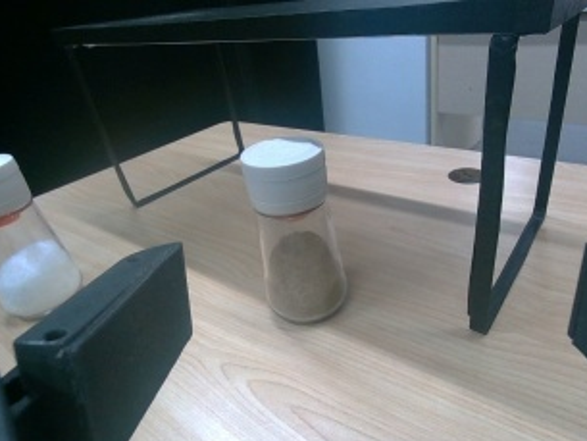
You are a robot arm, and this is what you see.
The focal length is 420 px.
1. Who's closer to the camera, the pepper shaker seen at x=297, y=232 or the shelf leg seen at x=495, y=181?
the shelf leg
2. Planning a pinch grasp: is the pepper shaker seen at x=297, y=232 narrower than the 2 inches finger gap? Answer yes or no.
no
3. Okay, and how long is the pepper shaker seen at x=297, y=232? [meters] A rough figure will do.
~0.17 meters
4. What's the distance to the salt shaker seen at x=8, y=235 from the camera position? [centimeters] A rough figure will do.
~39 centimeters
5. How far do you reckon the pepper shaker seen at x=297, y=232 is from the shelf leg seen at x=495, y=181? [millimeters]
~157 millimeters
